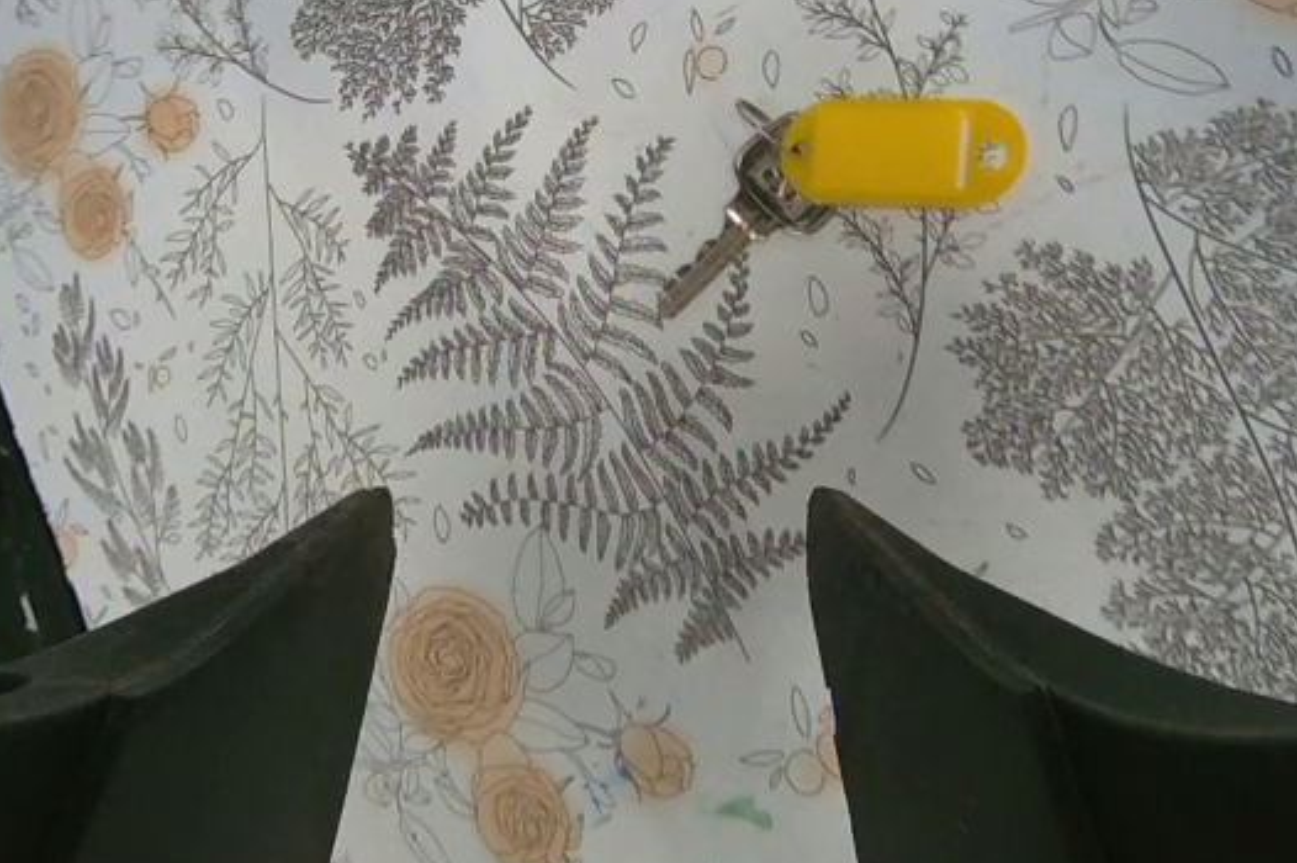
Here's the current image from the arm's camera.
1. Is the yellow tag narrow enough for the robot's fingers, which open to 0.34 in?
Nope
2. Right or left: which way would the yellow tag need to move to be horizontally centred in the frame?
left
